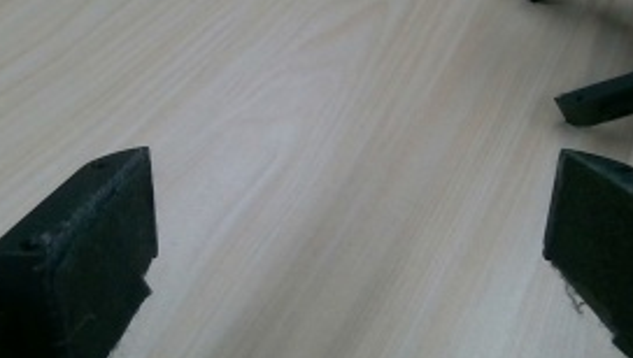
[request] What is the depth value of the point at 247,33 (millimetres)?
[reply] 274 millimetres
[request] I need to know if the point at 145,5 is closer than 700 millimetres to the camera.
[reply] Yes
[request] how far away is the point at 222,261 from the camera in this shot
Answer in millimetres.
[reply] 211 millimetres
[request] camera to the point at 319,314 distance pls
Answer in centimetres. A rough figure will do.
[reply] 21 centimetres
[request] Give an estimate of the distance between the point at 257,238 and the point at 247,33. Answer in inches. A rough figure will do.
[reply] 5 inches
